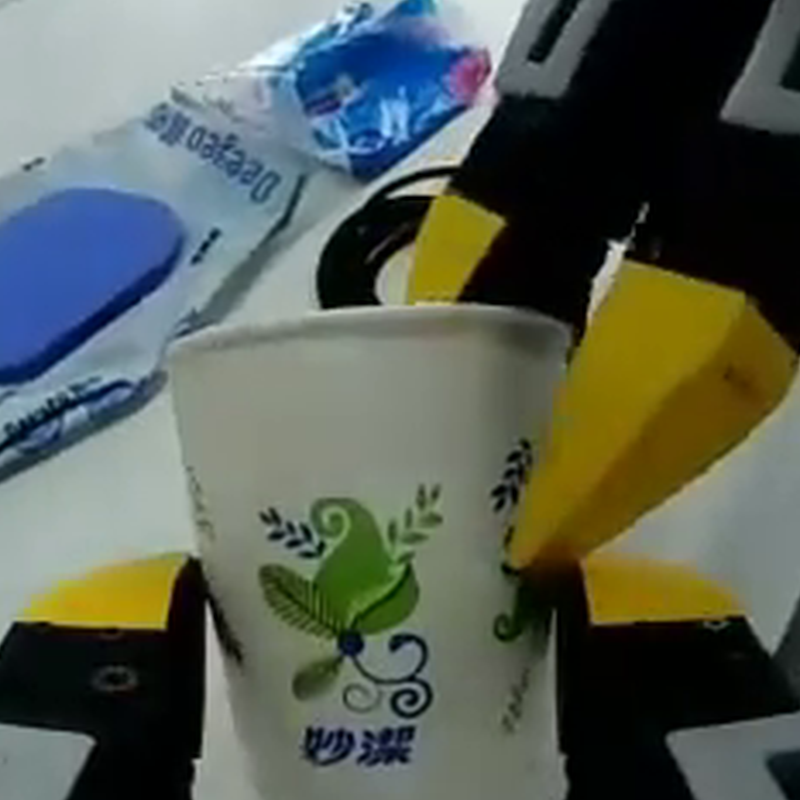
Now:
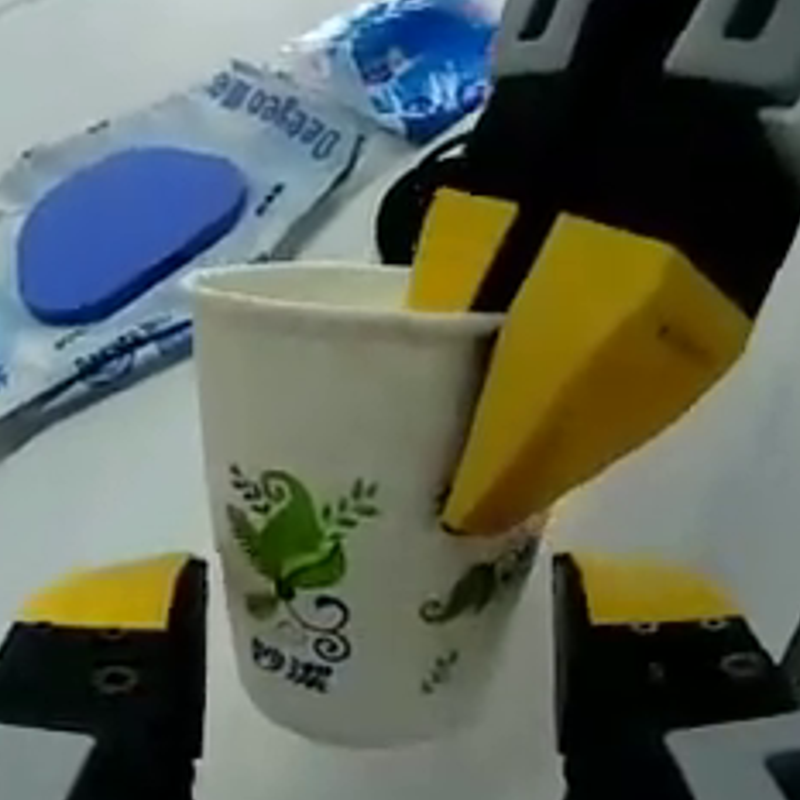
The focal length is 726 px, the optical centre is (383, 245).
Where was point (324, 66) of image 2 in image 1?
[266, 97]
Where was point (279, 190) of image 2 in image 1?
[215, 237]
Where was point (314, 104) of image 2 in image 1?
[254, 142]
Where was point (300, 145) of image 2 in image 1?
[238, 187]
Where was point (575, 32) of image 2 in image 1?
moved
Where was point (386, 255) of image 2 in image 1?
[329, 306]
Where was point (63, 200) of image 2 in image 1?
out of view
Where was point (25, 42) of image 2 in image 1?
out of view
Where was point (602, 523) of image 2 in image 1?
hidden
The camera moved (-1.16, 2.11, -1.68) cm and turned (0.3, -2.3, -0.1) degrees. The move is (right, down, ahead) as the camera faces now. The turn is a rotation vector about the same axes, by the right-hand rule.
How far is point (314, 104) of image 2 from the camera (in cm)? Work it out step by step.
In image 1: (254, 142)
Lens distortion: small
Without the rotation = (254, 142) rotated by (-0.3, 2.3, 0.1) degrees = (284, 146)
Disparity in y = 146 - 104 = 42 px
Pixels from centre = 146 - 245 = -99 px
Depth = (focal length * move down - pixels from centre * move ahead) / disparity = (726 * 2.11 - (-99) * (-1.68)) / 42 = (1531.86 - 166.32) / 42 = 1365.54 / 42 = 32.5 cm
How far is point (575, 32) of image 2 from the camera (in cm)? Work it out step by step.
In image 1: it moved, so can't triangulate
Depth: about 10.8 cm
